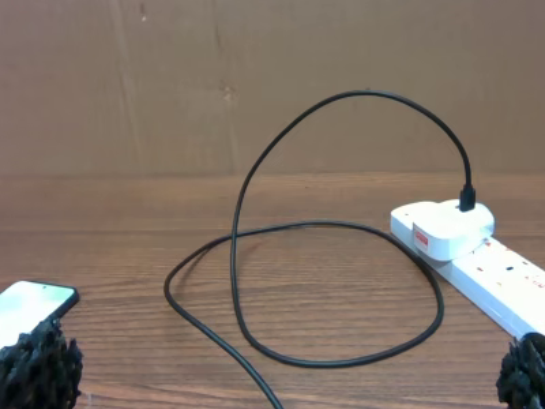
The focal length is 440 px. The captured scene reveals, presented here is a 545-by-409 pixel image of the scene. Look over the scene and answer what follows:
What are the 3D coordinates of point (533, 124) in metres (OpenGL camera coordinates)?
(0.341, 0.104, -0.550)

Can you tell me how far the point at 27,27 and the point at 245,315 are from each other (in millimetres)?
511

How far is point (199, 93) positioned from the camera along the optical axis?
611mm

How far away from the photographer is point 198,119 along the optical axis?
629 millimetres

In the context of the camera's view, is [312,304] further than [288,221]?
No

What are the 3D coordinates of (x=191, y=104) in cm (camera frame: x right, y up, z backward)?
(-11.2, 14.0, -62.0)

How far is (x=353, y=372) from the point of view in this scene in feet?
1.027

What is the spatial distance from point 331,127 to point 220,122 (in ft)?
0.514

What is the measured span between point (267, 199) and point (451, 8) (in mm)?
323

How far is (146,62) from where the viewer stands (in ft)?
1.983

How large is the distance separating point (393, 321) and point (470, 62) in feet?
1.170

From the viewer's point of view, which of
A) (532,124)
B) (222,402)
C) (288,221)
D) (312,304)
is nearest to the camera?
(222,402)

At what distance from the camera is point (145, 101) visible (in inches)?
24.82

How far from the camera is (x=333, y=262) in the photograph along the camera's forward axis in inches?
17.09

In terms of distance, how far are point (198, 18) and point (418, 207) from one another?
0.369 meters

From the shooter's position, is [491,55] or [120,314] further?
[491,55]

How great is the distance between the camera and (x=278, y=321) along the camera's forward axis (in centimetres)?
36.9

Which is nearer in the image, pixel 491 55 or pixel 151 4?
pixel 491 55

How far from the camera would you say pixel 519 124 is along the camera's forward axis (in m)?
0.554

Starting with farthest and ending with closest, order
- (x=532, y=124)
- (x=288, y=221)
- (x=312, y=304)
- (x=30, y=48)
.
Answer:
(x=30, y=48) → (x=532, y=124) → (x=288, y=221) → (x=312, y=304)

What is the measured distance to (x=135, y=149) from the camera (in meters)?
0.668

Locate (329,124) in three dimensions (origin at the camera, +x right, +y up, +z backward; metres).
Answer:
(0.078, 0.109, -0.599)

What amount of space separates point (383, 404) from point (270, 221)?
0.877ft
